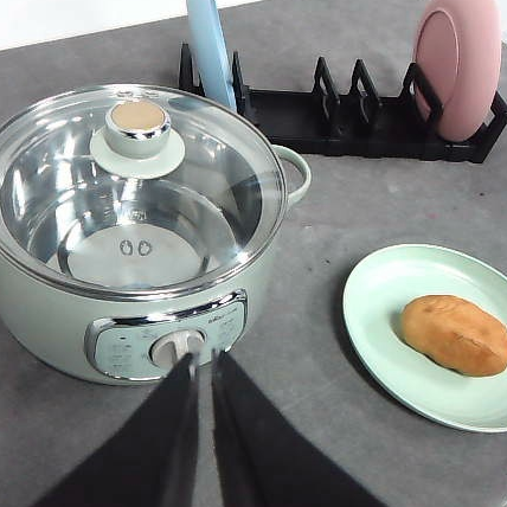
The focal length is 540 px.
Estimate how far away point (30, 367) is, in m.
0.461
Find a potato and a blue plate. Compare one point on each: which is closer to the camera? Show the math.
Potato: at (447, 327), depth ≈ 47.2 cm
Blue plate: at (206, 43), depth ≈ 55.6 cm
Comparison: 47.2 < 55.6
Answer: potato
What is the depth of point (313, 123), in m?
0.734
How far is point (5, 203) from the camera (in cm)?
41.7
